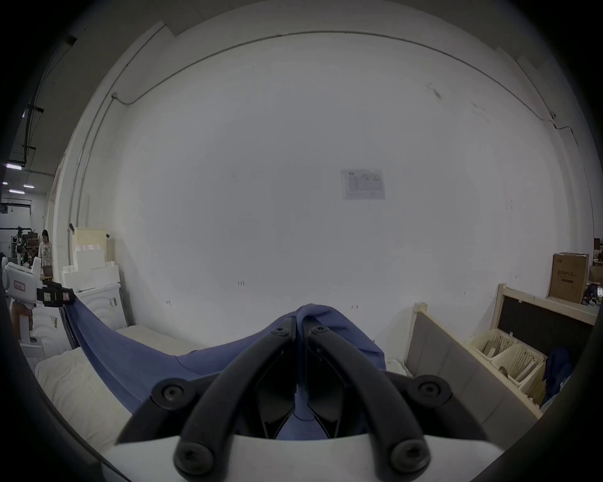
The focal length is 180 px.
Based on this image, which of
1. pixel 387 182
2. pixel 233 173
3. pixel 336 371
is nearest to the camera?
pixel 336 371

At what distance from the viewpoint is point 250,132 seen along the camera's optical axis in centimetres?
91.6

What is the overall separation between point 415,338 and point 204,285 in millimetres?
1188

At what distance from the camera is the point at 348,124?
33.46 inches

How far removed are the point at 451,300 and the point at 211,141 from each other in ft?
5.871

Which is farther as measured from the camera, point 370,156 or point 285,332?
point 370,156

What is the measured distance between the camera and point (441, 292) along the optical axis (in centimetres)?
78.3

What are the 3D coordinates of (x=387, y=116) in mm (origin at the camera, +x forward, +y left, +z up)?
(817, -512, 752)

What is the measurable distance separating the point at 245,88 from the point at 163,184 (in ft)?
2.998

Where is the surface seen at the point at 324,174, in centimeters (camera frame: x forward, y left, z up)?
(86.9, -11.4, 34.3)

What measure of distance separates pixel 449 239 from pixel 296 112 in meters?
1.147

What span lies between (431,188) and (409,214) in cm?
22.4

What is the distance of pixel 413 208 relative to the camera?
0.810m

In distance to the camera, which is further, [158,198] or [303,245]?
[158,198]

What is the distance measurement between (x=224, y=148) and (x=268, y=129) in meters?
0.297

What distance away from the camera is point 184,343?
920 mm

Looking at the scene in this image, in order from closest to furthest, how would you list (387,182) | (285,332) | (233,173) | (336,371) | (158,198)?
(336,371) < (285,332) < (387,182) < (233,173) < (158,198)

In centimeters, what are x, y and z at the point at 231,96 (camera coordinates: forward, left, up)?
(94.1, 50.8, 105.2)

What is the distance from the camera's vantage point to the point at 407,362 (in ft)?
2.189

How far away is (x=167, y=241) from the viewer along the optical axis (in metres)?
0.989

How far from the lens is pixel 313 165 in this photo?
0.875 metres

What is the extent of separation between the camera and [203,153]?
3.132 ft
